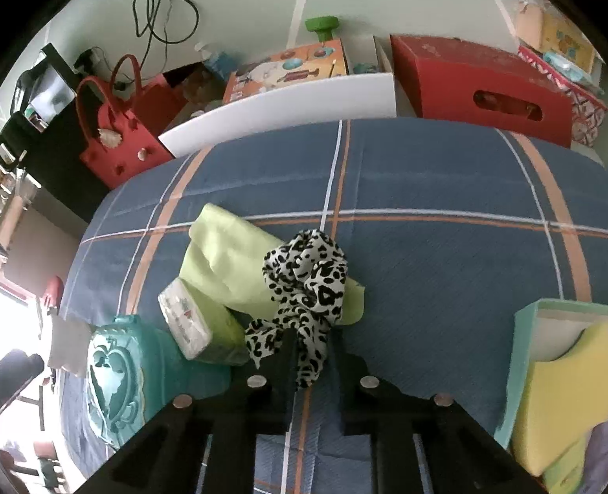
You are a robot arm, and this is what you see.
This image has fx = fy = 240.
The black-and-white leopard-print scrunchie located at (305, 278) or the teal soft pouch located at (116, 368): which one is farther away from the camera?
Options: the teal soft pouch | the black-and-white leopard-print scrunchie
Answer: the black-and-white leopard-print scrunchie
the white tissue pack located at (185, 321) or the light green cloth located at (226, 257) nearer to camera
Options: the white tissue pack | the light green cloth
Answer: the white tissue pack
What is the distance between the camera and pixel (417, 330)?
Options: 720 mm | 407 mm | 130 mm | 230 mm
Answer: 130 mm
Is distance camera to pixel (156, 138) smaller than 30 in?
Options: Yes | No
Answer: Yes
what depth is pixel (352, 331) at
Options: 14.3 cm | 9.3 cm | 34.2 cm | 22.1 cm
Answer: 14.3 cm
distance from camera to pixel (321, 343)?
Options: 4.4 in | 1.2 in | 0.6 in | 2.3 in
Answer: 4.4 in
